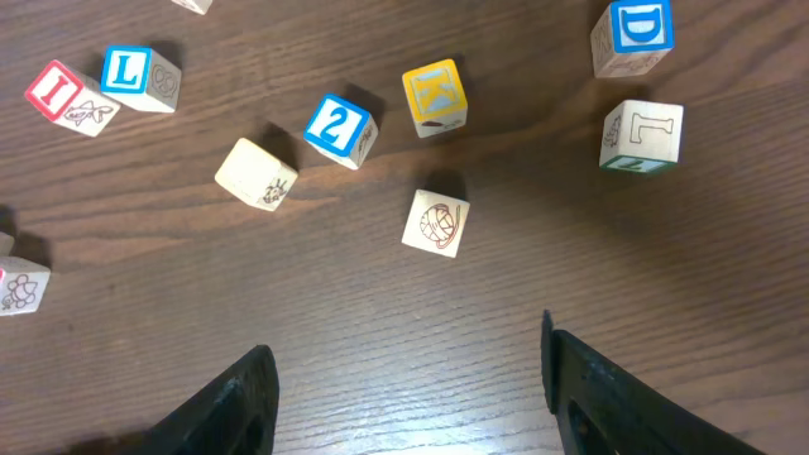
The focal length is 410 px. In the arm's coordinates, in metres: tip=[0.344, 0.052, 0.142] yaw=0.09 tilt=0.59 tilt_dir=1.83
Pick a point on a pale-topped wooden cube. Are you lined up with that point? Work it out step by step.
Pale-topped wooden cube: at (436, 220)
Spot straight below the gripper: (429, 322)
Offset right in the image ~ 0.005 m
Offset up in the image ~ 0.056 m
Image right, in the arm's axes = (cos(yaw), sin(yaw)) = (cos(0.09), sin(0.09)) = (0.996, 0.090)
Image up, in the arm's axes = (-sin(yaw), cos(yaw)) = (-0.090, 0.996)
Move = offset right * image right + offset up * image up = 0.005 * (0.996, 0.090) + 0.056 * (-0.090, 0.996) = (0.000, 0.056) m
New position = tip + move = (0.344, 0.052) + (0.000, 0.056) = (0.344, 0.108) m
Length of the move = sqrt(0.000**2 + 0.056**2) = 0.056 m
Lined up (within 0.02 m)? 0.056 >= 0.02, so no
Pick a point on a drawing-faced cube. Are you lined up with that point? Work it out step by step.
Drawing-faced cube: at (142, 77)
Spot straight below the gripper: (429, 322)
Offset right in the image ~ -0.171 m
Offset up in the image ~ 0.143 m
Image right, in the arm's axes = (cos(yaw), sin(yaw)) = (cos(0.09), sin(0.09)) = (0.996, 0.090)
Image up, in the arm's axes = (-sin(yaw), cos(yaw)) = (-0.090, 0.996)
Move = offset right * image right + offset up * image up = -0.171 * (0.996, 0.090) + 0.143 * (-0.090, 0.996) = (-0.183, 0.127) m
New position = tip + move = (0.344, 0.052) + (-0.183, 0.127) = (0.161, 0.179) m
Length of the move = sqrt((-0.183)**2 + 0.127**2) = 0.223 m
Lined up (within 0.02 m)? 0.223 >= 0.02, so no
